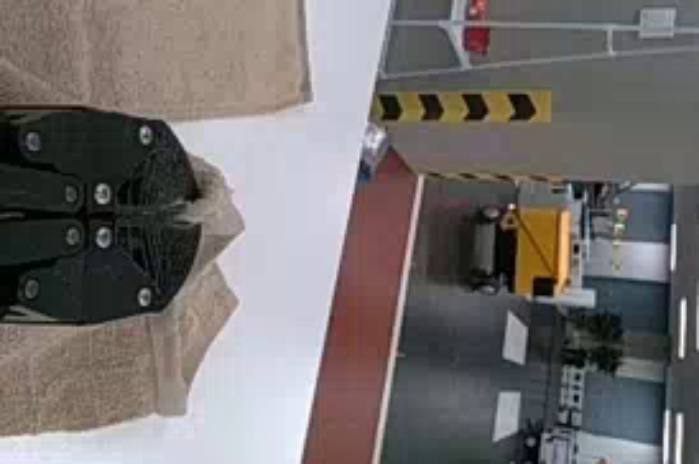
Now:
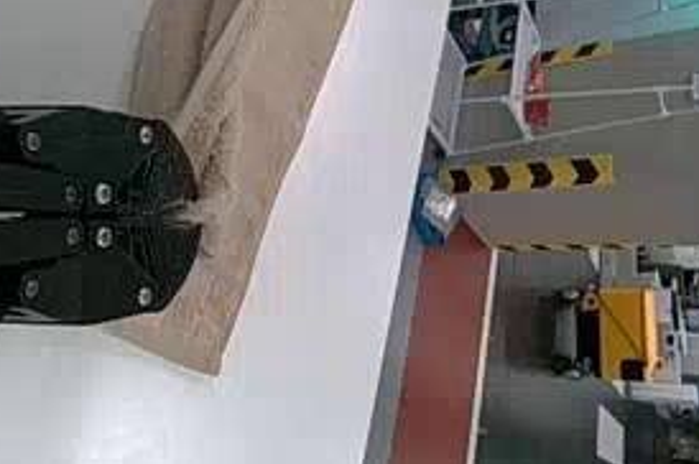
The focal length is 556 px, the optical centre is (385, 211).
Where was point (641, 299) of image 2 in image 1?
[557, 221]
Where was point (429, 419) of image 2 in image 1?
[349, 351]
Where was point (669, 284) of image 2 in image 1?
[580, 196]
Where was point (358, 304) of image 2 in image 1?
[271, 418]
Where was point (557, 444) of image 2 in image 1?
[469, 352]
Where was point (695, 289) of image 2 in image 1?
[602, 200]
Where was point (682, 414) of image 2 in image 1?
[578, 311]
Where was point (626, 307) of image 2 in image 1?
[543, 227]
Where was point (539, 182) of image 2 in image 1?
[473, 115]
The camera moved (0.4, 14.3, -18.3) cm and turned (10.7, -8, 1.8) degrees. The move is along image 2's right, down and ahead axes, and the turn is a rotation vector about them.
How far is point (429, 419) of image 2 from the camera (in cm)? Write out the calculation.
Match in image 1: (349, 351)
Lens distortion: small
Without the rotation = (349, 351) rotated by (-10.7, 8, -1.8) degrees = (434, 469)
Parallax in y = 469 − 419 = 50 px
Pixels from centre = 469 − 211 = 258 px
Depth = (focal length × move down − pixels from centre × move ahead) ÷ parallax = (556 × 14.3 − 258 × (-18.3)) ÷ 50 = (7950.8 − (-4721.4)) ÷ 50 = 12672.2 ÷ 50 = 253.4 cm
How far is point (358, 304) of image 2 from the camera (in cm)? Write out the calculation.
Match in image 1: (271, 418)
Lens distortion: small
Without the rotation = (271, 418) rotated by (-10.7, 8, -1.8) degrees = (352, 544)
Parallax in y = 544 − 304 = 240 px
Pixels from centre = 544 − 211 = 333 px
Depth = (focal length × move down − pixels from centre × move ahead) ÷ parallax = (556 × 14.3 − 333 × (-18.3)) ÷ 240 = (7950.8 − (-6093.9)) ÷ 240 = 14044.7 ÷ 240 = 58.5 cm
